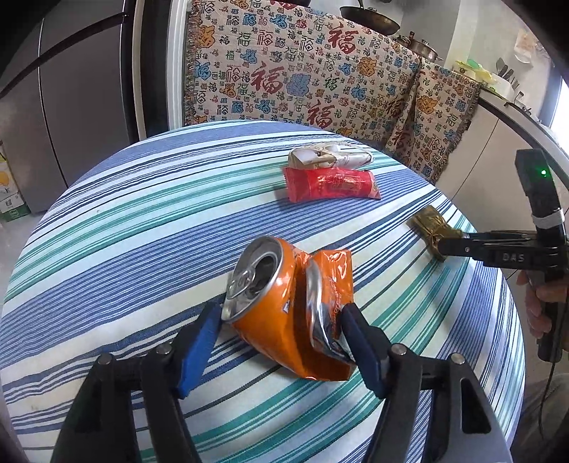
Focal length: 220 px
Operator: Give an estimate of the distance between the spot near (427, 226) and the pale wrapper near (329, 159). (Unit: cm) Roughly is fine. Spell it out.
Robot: fourteen centimetres
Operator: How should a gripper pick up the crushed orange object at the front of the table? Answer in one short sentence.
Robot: Close the jaws gently around its sides and lift slowly, as it is already crumpled and may have sharp edges.
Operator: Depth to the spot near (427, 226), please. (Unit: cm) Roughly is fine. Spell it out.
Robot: twenty-one centimetres
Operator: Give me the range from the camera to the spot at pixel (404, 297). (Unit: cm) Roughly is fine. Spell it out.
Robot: sixteen centimetres
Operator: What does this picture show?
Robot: A black gripper reaches toward a crushed, shiny orange object on a striped tabletop, with a few small crumpled items further back and another gripper at the right holding something brownish.
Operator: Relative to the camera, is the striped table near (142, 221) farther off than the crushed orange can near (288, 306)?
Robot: yes
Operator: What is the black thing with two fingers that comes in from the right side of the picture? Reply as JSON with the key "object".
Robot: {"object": "robot gripper"}
